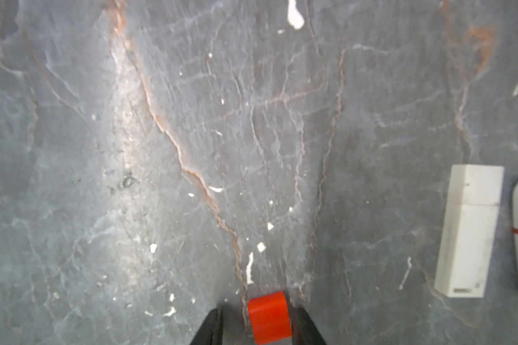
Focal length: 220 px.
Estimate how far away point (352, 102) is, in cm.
9.1
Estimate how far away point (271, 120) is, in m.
0.089
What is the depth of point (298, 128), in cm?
9.1
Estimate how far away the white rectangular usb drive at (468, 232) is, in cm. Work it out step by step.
True size ≈ 5.5 cm
Edge pixels: (459, 297), (478, 165)
Size in pixels = √((478 − 459)² + (297 − 165)²) = 133 px
Distance from the camera = focal length × true size / size in pixels = 220 × 5.5 / 133 = 9.1 cm
